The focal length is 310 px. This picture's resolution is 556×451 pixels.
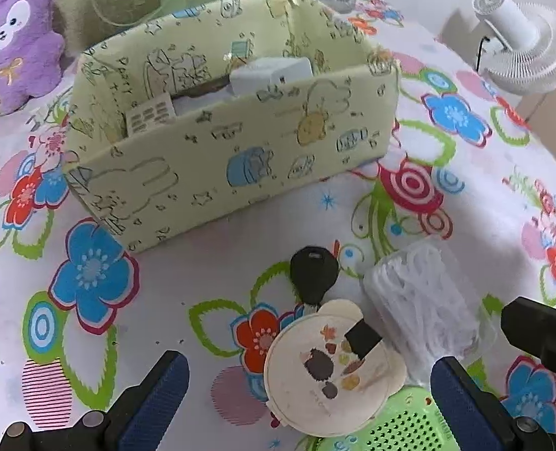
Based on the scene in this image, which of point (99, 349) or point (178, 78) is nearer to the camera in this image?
point (99, 349)

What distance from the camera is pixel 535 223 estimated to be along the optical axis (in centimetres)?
22.1

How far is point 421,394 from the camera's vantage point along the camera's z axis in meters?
0.155

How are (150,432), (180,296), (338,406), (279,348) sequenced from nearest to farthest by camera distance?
(150,432) → (338,406) → (279,348) → (180,296)

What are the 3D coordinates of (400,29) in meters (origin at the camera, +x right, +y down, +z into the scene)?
(0.175, -0.310, 0.384)

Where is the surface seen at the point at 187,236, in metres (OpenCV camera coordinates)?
(-0.064, 0.007, 0.216)

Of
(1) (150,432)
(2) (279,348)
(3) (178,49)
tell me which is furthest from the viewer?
(3) (178,49)

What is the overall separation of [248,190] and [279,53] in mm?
167

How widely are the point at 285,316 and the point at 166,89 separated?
0.223 m

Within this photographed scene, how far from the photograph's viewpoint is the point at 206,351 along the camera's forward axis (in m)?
0.179

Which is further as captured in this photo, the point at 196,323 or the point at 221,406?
the point at 196,323

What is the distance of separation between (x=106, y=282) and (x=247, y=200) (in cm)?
11.9

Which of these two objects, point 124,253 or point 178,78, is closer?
point 124,253

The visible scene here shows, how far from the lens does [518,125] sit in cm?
28.9

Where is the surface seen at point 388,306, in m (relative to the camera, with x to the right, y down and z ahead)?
(0.065, 0.048, 0.173)

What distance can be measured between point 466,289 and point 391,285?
0.229 feet

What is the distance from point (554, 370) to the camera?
5.8 centimetres

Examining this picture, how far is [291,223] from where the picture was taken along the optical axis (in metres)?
0.220

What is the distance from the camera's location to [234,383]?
16.9cm

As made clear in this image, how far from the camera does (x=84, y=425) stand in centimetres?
6.0

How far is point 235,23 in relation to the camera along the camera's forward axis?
0.231 metres

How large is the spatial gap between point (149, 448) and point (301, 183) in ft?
0.610

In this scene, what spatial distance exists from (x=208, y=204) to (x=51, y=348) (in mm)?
165
